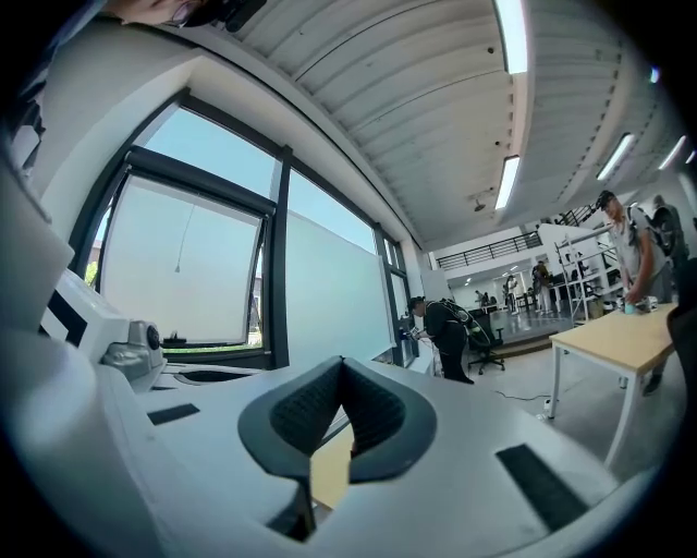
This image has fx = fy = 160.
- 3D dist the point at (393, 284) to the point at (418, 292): 65.1 centimeters
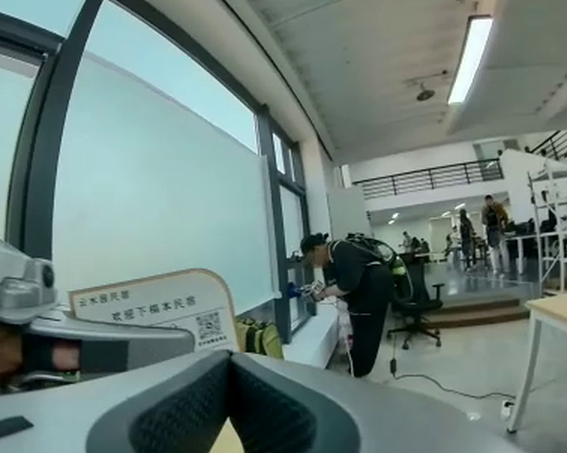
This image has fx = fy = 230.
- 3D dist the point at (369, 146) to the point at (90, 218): 392.8 centimeters
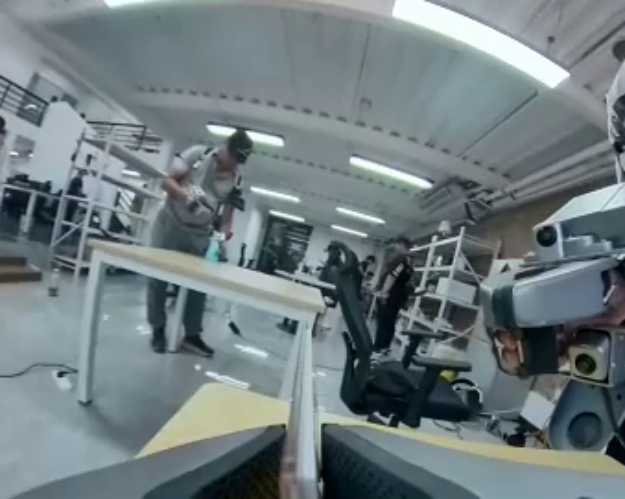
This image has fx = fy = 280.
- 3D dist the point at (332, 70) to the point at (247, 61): 90.5 centimeters
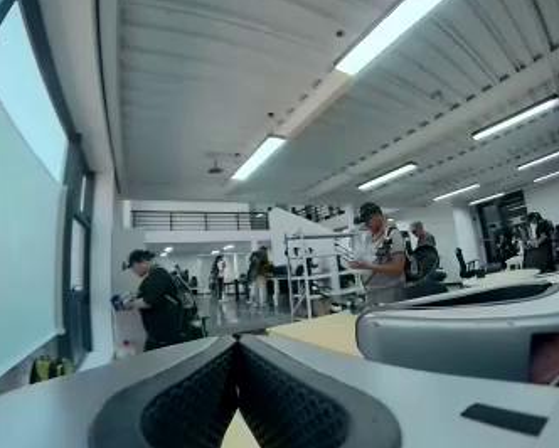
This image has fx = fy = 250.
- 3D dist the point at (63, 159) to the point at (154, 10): 148.4 centimeters
